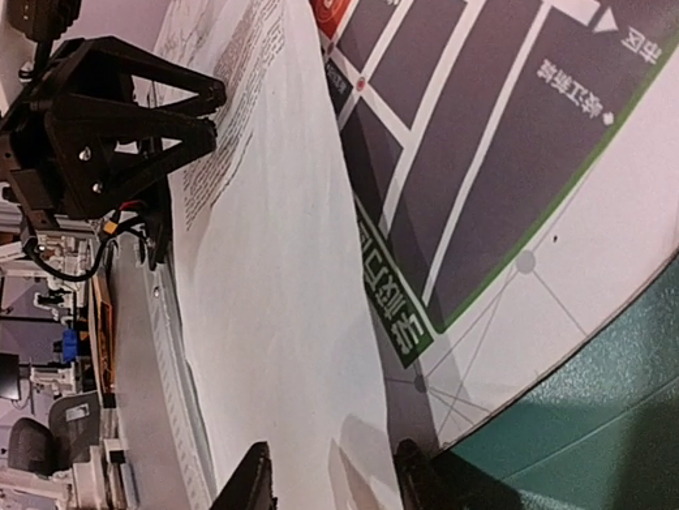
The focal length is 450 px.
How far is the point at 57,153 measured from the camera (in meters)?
0.170

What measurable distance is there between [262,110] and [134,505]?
62.6 cm

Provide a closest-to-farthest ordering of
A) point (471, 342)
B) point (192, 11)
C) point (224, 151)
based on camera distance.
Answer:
point (471, 342)
point (224, 151)
point (192, 11)

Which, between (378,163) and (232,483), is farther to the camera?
(378,163)

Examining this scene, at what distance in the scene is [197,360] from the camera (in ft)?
0.799

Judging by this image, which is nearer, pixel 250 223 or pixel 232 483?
pixel 232 483

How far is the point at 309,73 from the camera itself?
145 mm

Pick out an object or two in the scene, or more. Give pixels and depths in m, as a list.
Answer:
- flat teal folder [618,423]: 0.062 m

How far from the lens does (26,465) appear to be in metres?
1.049

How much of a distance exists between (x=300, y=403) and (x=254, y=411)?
0.135 feet

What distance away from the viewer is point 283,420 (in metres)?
0.157

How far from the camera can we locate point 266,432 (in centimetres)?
16.8

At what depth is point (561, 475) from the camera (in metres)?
0.069

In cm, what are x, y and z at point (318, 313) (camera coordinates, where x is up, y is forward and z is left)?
(-1.8, 13.7, 0.6)

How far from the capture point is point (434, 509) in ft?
0.220

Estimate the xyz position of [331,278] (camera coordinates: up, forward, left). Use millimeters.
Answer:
(-7, 130, 2)

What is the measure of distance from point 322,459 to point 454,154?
0.102 m

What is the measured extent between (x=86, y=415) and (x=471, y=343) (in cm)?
157.8
